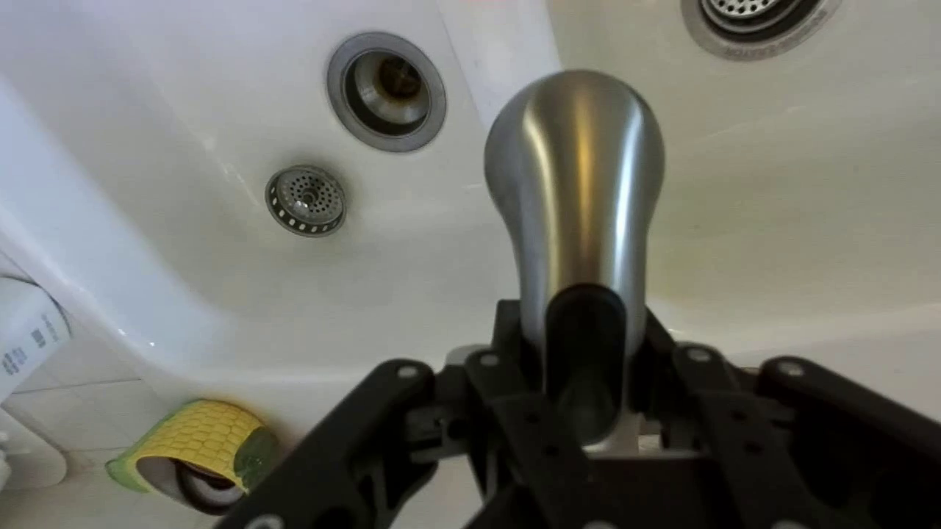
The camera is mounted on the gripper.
camera depth of the drain near 386,92: 49.7cm.
estimated width of the strainer near 304,199: 8.3cm.
